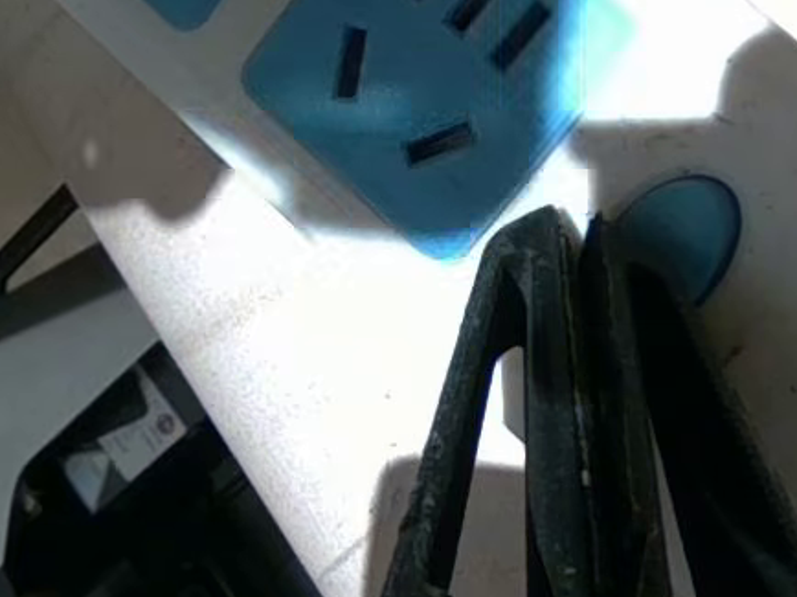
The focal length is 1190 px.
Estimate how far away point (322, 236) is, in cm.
14.7
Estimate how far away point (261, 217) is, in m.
0.189
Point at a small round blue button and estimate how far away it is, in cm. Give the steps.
Pixel: (682, 228)
Edges: (648, 191), (728, 267)
Size in pixels = √((728 − 648)² + (267 − 191)²) = 110 px
Actual size ≈ 1.2 cm
Distance = focal length × actual size ÷ size in pixels = 1190 × 1.2 ÷ 110 = 13.0 cm
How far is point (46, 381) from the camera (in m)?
0.791
